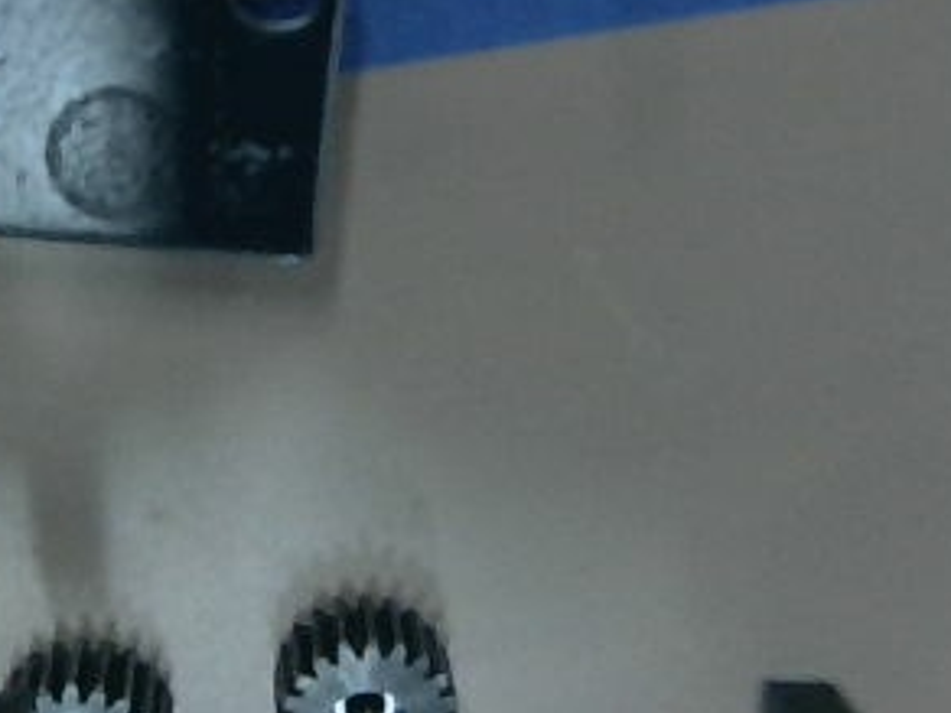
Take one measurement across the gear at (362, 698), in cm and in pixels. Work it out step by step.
True size: about 2.2 cm
Opposite edges: (278, 698), (454, 698)
Size in pixels = 454 - 278 = 176 px
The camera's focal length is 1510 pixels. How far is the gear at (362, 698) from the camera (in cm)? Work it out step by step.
Depth = focal length * true size / size in pixels = 1510 * 2.2 / 176 = 18.9 cm
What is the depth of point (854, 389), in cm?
18.0
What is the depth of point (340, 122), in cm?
16.9
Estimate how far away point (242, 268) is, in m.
0.17
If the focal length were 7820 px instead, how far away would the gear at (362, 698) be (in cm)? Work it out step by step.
Depth = focal length * true size / size in pixels = 7820 * 2.2 / 176 = 97.8 cm
